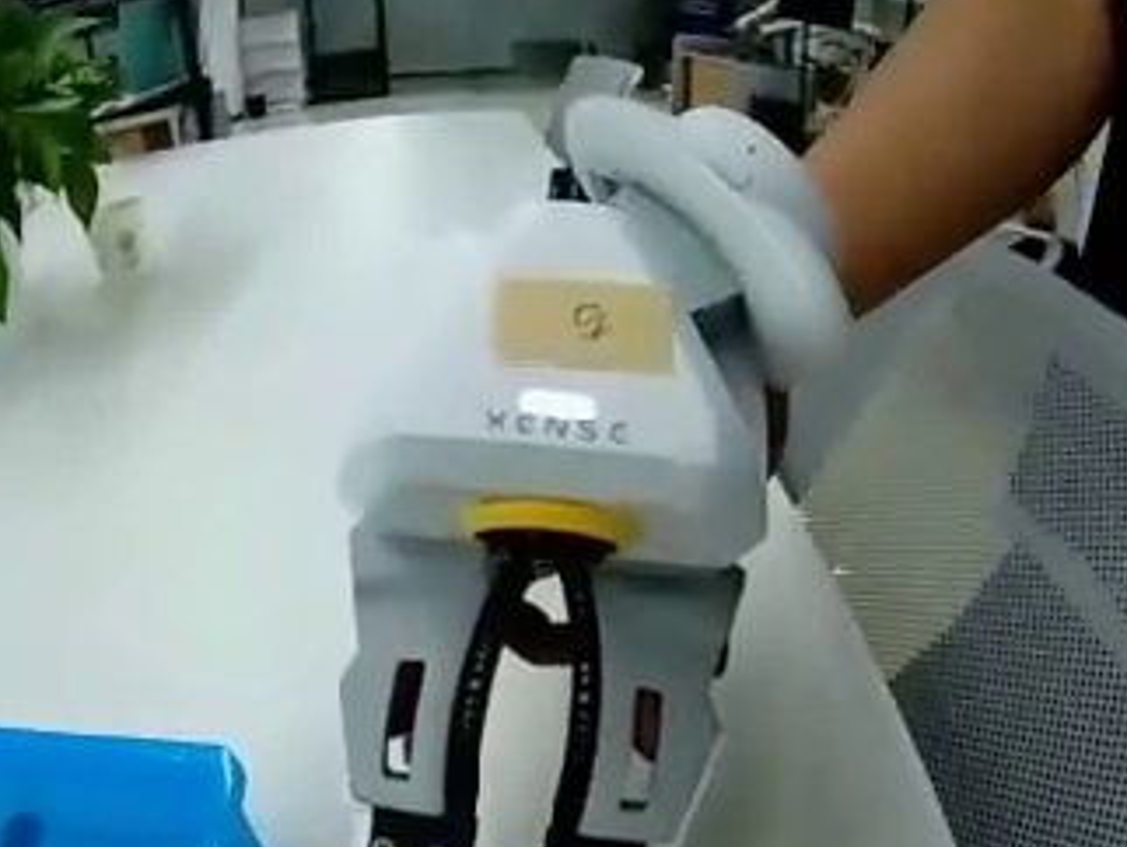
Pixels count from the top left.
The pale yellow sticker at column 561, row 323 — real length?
~2.5 centimeters.
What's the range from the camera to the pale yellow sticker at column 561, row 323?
~9.9 centimeters.
